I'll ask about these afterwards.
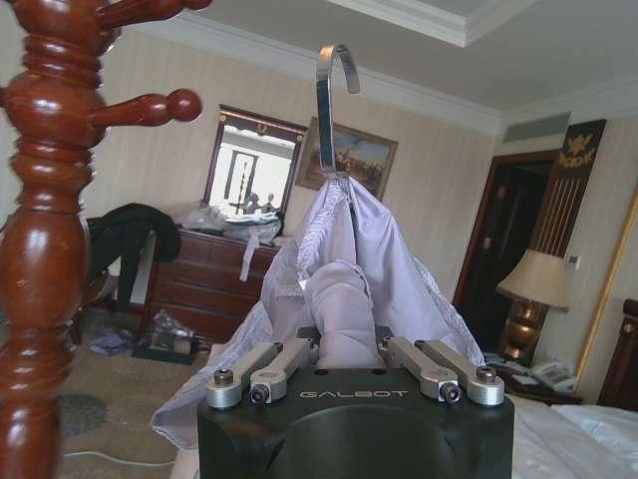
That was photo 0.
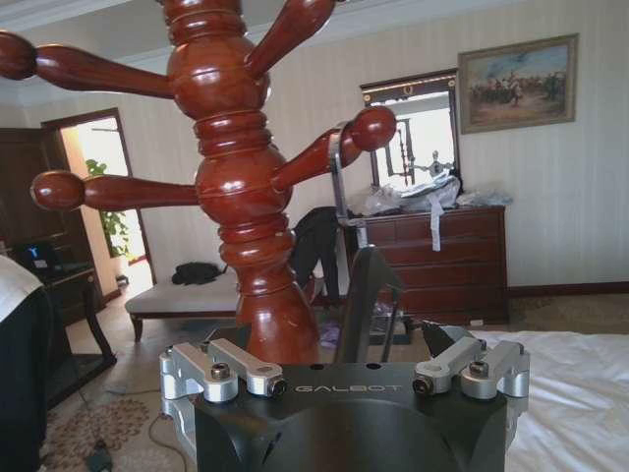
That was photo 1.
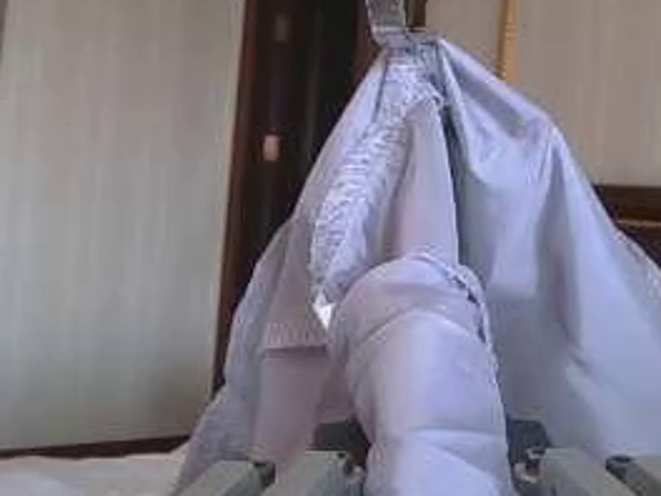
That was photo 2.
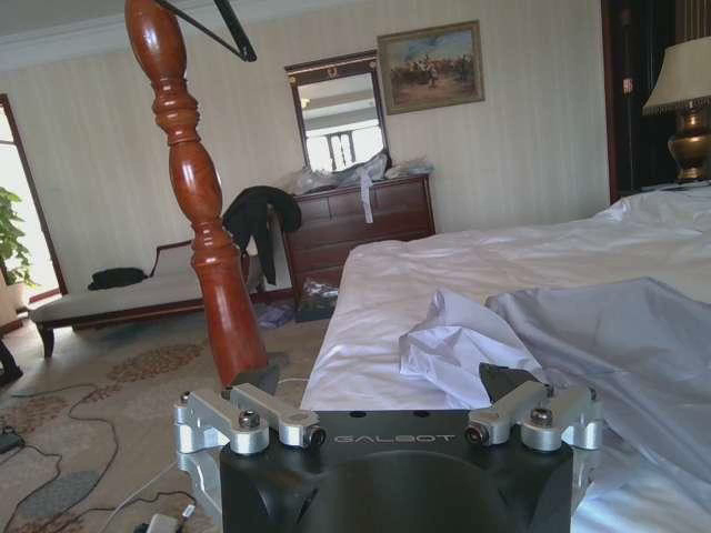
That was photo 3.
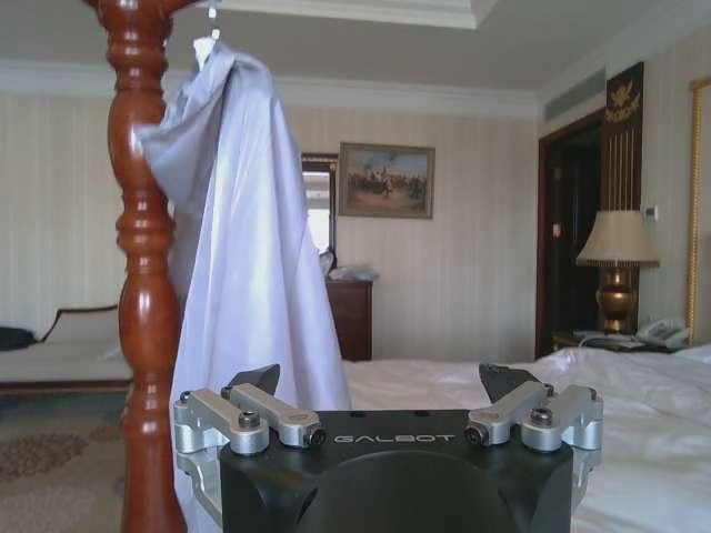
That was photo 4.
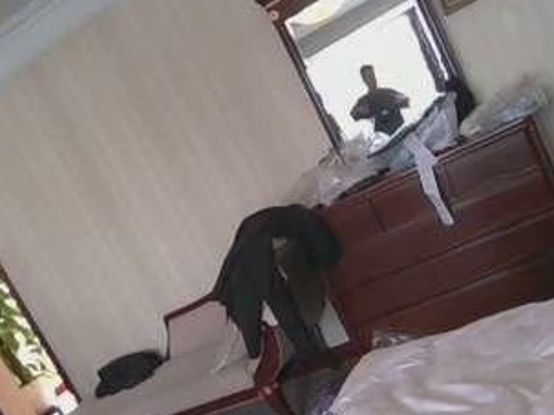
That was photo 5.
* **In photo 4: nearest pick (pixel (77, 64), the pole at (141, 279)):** The pole at (141, 279).
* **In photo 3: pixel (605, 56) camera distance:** 11.4 feet.
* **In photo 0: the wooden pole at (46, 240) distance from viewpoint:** 1.3 feet.
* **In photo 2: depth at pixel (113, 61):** 12.5 feet.
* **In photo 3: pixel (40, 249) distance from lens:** 16.2 feet.
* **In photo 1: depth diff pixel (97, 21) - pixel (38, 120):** -4.3 feet.
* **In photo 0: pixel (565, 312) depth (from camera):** 8.4 feet.
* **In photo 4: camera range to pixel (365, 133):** 12.1 feet.
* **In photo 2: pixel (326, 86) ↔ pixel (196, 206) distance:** 2.4 feet.
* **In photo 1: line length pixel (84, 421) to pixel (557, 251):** 11.9 feet.
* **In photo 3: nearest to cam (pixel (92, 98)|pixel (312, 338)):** Pixel (312, 338).
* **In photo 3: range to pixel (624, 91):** 11.3 feet.
